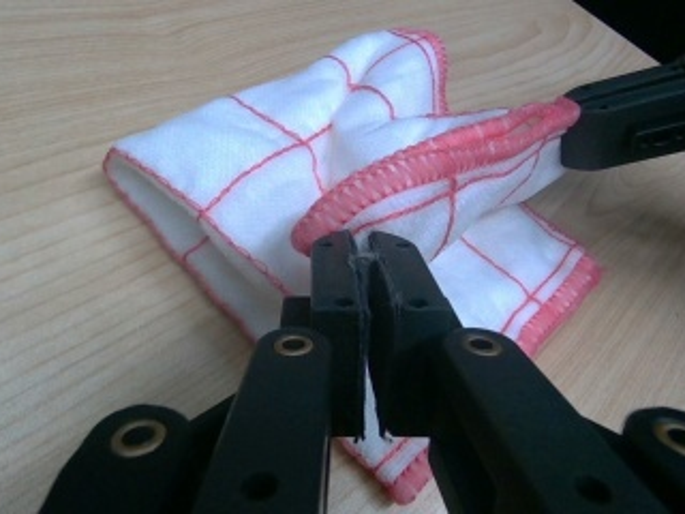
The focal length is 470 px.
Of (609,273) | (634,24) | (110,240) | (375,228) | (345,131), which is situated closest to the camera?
(375,228)

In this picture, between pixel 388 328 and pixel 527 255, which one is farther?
pixel 527 255

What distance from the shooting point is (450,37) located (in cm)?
29.2

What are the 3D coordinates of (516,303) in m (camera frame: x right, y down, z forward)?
(0.063, 0.017, 0.171)

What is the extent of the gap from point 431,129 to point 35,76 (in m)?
0.15

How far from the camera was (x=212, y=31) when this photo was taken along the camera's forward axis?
21.7 centimetres

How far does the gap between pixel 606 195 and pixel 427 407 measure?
21.3 cm

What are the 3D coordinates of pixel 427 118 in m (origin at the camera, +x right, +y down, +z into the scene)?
(0.029, -0.048, 0.163)

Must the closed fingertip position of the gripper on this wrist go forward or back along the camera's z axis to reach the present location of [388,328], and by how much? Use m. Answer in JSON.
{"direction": "back", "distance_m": 0.034}

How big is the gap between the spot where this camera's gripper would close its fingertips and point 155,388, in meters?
0.06

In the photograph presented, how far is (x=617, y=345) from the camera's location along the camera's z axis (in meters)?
0.18

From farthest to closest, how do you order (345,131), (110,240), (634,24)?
(634,24) → (345,131) → (110,240)

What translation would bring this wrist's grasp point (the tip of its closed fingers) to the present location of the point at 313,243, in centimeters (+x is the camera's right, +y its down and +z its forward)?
(-1.0, -1.1, -1.4)

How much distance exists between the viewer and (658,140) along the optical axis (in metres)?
0.16

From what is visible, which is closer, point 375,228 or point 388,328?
point 388,328

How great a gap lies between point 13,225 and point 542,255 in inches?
7.33

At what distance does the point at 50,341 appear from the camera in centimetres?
11.6

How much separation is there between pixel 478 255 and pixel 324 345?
12.3 cm

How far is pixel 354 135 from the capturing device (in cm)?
15.7

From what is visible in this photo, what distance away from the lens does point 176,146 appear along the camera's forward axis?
143 millimetres

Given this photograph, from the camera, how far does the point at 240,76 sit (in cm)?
20.4

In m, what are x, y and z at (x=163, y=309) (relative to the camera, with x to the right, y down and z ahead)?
(-0.052, 0.015, 0.131)

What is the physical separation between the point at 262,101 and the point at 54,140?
72 millimetres

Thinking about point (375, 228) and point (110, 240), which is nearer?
point (375, 228)

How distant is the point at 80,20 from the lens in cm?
19.1

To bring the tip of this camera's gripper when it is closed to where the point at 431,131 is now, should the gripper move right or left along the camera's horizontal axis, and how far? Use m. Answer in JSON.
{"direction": "right", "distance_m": 0.026}

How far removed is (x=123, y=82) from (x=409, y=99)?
4.43 inches
